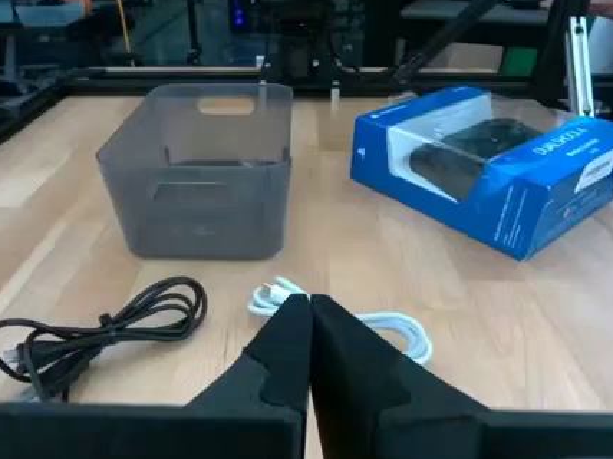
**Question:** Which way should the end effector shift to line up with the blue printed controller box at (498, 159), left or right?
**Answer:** Right.

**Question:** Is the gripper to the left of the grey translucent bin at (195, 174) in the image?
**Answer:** No.

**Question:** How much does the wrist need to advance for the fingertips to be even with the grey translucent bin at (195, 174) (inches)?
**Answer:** 9 inches.

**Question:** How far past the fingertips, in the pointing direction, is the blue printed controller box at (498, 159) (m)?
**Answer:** 0.26 metres.

